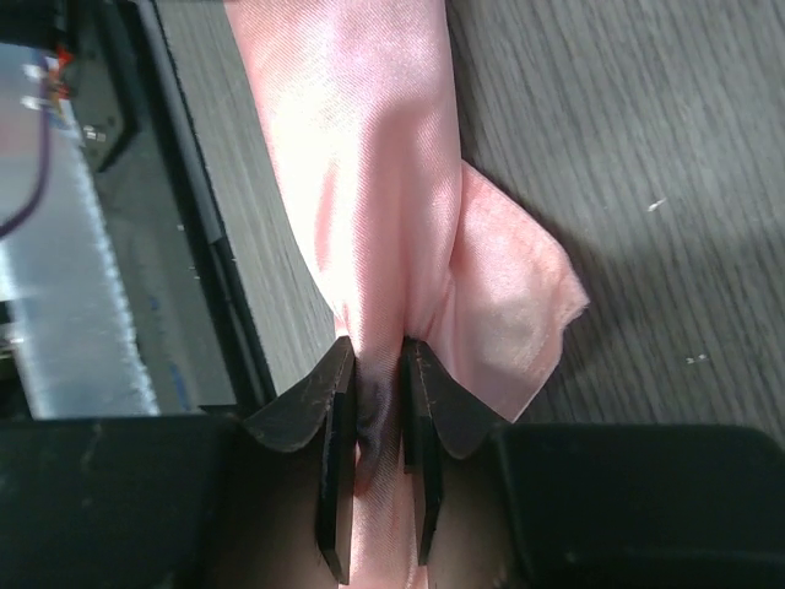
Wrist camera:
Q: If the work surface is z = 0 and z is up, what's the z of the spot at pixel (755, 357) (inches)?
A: 0.0
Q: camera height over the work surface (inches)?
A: 4.6
